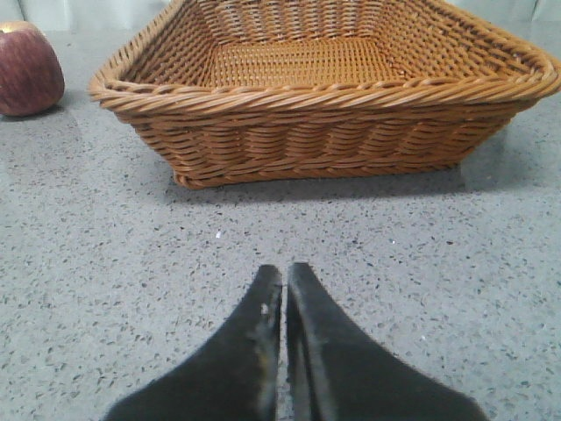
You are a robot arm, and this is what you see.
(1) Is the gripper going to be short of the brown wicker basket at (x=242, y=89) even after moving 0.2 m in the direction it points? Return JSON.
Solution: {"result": false}
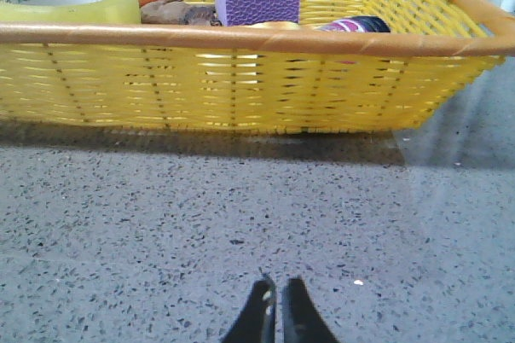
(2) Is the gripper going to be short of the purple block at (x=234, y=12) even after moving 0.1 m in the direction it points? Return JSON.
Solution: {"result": true}
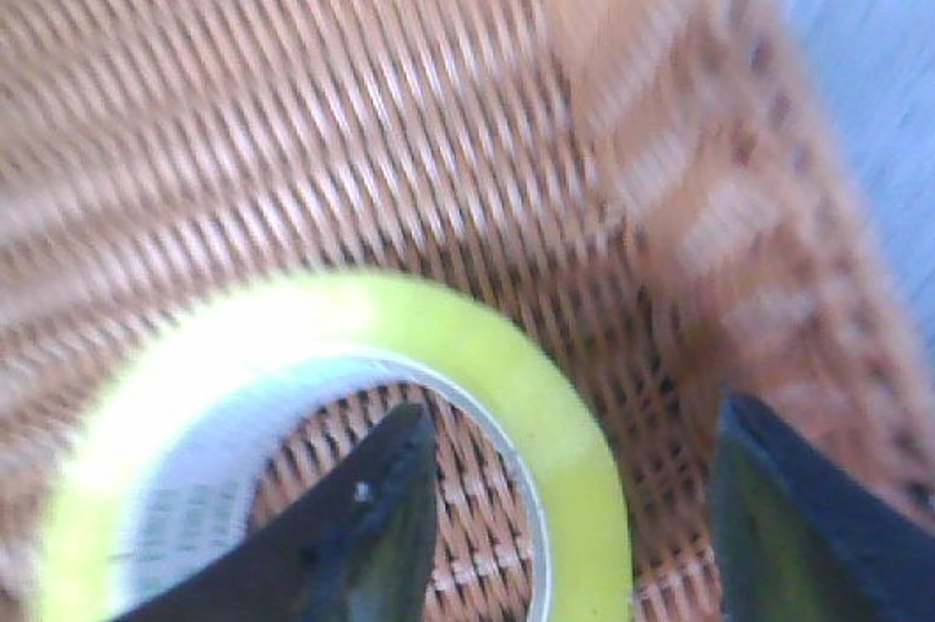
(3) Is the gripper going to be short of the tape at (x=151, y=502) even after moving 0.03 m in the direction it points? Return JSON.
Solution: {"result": true}
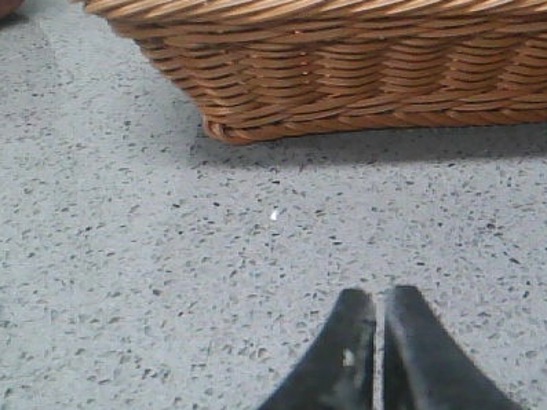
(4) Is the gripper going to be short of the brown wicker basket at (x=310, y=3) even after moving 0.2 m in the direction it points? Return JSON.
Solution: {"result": false}
